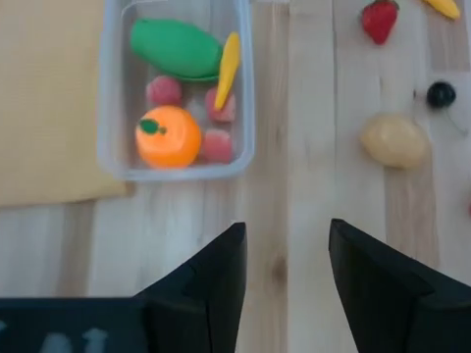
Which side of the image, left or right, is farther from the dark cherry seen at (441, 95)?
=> left
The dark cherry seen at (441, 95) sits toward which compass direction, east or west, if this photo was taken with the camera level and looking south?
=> west
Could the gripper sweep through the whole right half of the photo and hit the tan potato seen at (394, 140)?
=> yes
